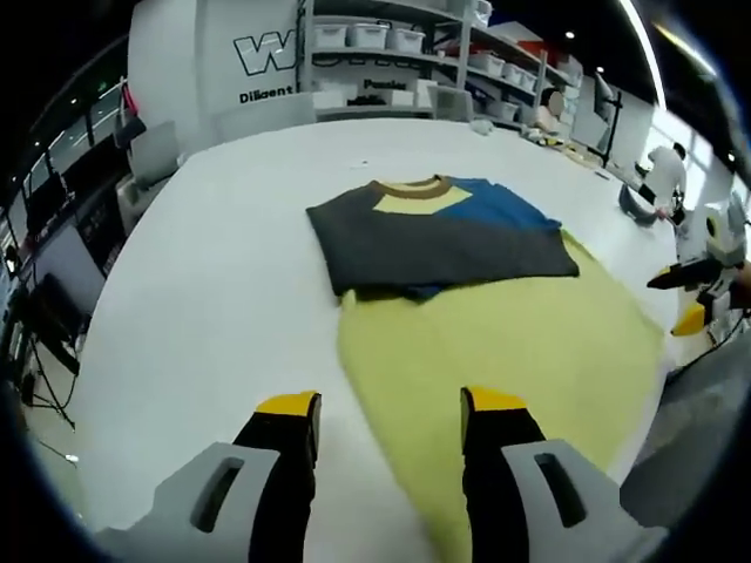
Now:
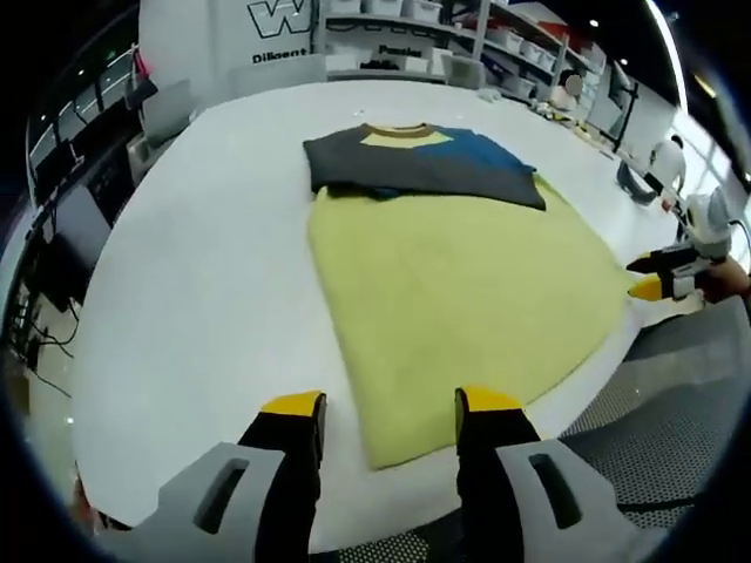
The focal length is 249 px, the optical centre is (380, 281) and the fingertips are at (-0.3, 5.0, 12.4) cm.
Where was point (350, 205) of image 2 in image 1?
[385, 312]
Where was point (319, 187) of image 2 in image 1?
[344, 288]
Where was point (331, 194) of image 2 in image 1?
[360, 298]
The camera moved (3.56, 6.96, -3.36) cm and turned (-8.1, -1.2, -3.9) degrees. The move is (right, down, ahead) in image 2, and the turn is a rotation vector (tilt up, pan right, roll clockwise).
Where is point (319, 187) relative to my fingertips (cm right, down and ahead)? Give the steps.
In image 1: (344, 288)
Lens distortion: too large to triangulate
Depth ≈ 23.5 cm
Right of the camera ≈ -6.2 cm
Down from the camera ≈ -9.5 cm
Offset = (right, down, depth) − fingertips = (-6.2, -9.5, 23.5) − (-0.3, 5.0, 12.4) = (-5.9, -14.5, 11.1) cm
Between the fingers? no
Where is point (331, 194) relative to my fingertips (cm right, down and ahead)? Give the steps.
In image 1: (360, 298)
Lens distortion: too large to triangulate
Depth ≈ 23.8 cm
Right of the camera ≈ -5.0 cm
Down from the camera ≈ -8.8 cm
Offset = (right, down, depth) − fingertips = (-5.0, -8.8, 23.8) − (-0.3, 5.0, 12.4) = (-4.7, -13.8, 11.4) cm
Between the fingers? no
